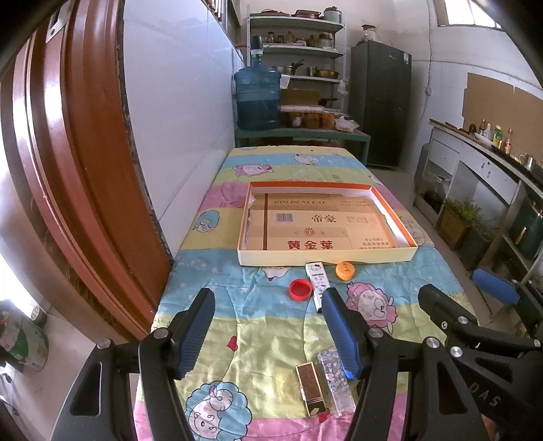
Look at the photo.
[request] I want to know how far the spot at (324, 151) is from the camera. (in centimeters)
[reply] 76.9
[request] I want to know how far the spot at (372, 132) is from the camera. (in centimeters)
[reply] 182.5
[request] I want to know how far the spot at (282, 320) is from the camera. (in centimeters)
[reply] 24.2
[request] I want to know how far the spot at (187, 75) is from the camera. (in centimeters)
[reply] 31.4
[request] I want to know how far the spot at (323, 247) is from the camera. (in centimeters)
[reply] 34.0
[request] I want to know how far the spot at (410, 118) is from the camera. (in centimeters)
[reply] 170.4
